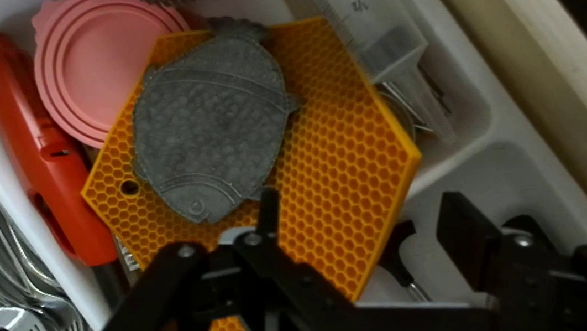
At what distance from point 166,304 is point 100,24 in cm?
19.5

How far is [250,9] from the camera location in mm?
232

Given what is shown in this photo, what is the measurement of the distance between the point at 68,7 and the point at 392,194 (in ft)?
0.663

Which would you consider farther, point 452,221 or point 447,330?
point 452,221

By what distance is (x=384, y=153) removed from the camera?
0.183 metres

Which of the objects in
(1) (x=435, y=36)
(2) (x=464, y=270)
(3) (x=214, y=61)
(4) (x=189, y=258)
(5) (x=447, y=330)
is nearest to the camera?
(5) (x=447, y=330)

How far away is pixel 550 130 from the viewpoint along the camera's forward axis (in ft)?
0.597

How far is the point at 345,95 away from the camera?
0.199 metres

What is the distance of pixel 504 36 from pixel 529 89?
2.7 centimetres

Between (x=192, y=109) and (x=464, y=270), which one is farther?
(x=192, y=109)

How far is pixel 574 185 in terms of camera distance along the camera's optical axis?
0.188 metres

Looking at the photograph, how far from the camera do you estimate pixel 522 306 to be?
0.287 ft

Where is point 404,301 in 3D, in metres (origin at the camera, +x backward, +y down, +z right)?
(-0.240, 0.080, 0.065)

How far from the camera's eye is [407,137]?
182mm

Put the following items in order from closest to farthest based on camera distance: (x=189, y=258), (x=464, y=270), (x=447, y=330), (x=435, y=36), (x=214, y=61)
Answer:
(x=447, y=330) < (x=189, y=258) < (x=464, y=270) < (x=435, y=36) < (x=214, y=61)

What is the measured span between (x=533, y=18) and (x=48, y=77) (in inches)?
9.42

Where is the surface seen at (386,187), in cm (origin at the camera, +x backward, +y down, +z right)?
(-18.2, 1.0, 4.2)

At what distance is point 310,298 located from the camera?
0.089 m

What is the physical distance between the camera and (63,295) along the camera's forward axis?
0.880 ft

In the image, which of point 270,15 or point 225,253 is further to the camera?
point 270,15

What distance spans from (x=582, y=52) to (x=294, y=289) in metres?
0.143

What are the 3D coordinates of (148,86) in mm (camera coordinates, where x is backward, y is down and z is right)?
(-216, -43, -78)
